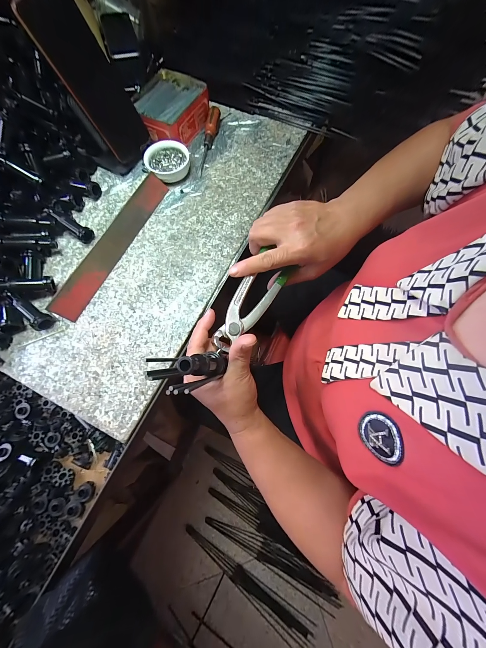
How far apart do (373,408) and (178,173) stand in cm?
42.8

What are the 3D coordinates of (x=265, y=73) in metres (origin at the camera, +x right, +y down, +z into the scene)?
(0.044, -0.486, 0.448)

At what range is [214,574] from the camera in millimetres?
876

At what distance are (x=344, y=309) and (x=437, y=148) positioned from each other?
21.7 centimetres

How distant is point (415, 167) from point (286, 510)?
0.415m

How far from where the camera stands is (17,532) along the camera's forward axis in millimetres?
259

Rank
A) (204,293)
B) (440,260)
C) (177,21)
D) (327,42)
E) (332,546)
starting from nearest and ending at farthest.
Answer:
(440,260) → (332,546) → (204,293) → (327,42) → (177,21)

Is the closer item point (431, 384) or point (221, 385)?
point (431, 384)

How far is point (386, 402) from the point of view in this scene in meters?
0.179

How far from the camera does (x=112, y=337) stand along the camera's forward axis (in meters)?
0.316

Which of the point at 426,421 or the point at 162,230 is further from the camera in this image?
the point at 162,230

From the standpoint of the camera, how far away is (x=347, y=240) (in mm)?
263

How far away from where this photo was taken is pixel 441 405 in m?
0.148

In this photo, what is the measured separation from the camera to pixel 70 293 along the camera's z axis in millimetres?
315

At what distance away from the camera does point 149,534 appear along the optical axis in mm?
856

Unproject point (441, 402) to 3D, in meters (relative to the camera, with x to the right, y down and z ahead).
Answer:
(0.127, 0.050, 0.148)

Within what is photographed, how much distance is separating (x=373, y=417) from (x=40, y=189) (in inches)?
20.77

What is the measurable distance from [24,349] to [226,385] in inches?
11.43

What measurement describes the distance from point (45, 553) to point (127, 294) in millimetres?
310

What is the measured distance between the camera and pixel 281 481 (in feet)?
0.787

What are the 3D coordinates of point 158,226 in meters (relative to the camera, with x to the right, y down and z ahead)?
(-0.137, -0.158, 0.374)

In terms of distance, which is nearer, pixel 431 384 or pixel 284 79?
pixel 431 384

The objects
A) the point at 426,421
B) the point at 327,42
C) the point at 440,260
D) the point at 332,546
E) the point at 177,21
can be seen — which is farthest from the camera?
the point at 177,21
